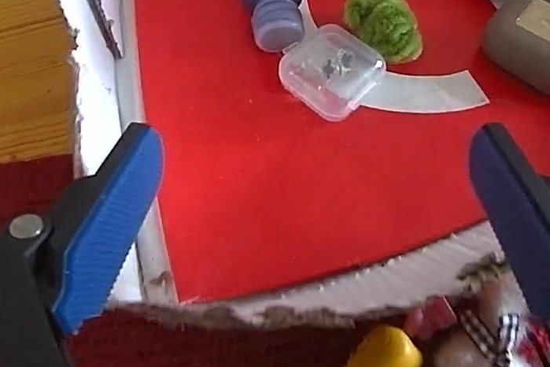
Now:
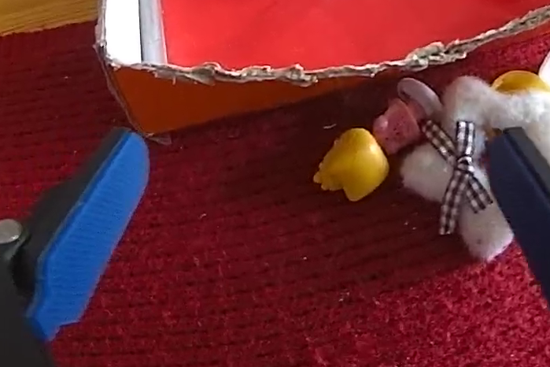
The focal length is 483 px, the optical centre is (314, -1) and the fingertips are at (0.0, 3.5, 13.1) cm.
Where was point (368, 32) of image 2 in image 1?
[401, 188]
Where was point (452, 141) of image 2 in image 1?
[493, 337]
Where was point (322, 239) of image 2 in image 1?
out of view
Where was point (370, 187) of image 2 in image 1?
out of view
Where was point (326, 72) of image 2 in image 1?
[361, 311]
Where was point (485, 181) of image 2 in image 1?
out of view
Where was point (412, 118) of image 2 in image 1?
[449, 308]
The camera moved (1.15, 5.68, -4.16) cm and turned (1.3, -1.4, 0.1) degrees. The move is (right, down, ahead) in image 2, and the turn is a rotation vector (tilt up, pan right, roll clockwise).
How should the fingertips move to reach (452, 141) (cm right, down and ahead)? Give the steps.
In image 1: (493, 337)
Lens distortion: too large to triangulate
Estimated depth ≈ 14.8 cm
Right of the camera ≈ 4.5 cm
Down from the camera ≈ 4.6 cm
From the fingertips = (right, down, depth) - fingertips = (4.5, 4.6, 14.8) - (0.0, 3.5, 13.1) = (4.5, 1.1, 1.7) cm
Between the fingers? maybe
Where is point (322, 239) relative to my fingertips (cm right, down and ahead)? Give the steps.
In image 1: out of view, so can't triangulate
Estimated depth ≈ 14.3 cm
Right of the camera ≈ 0.2 cm
Down from the camera ≈ 7.8 cm
From the fingertips = (right, down, depth) - fingertips = (0.2, 7.8, 14.3) - (0.0, 3.5, 13.1) = (0.2, 4.3, 1.2) cm
Between the fingers? no
